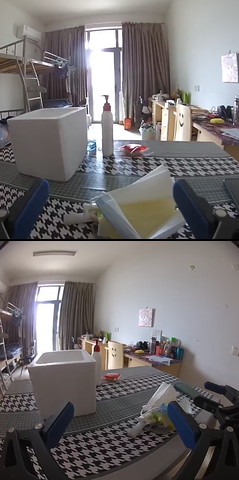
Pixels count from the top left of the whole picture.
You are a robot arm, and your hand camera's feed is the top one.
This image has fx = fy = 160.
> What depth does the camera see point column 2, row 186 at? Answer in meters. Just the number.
0.288
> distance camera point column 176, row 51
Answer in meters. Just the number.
2.980
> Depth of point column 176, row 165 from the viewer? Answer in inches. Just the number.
16.8
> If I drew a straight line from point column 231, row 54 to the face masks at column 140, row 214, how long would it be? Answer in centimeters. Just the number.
165.7
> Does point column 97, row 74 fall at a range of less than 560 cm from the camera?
Yes
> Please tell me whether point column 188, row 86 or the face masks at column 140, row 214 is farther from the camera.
point column 188, row 86
